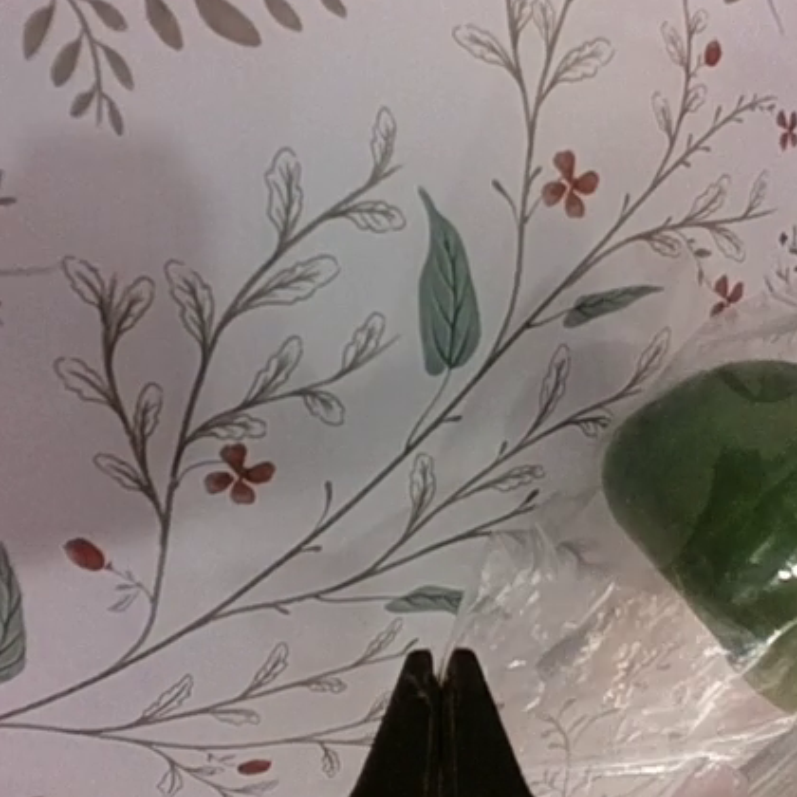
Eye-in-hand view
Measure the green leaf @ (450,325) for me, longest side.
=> around 1.1 inches
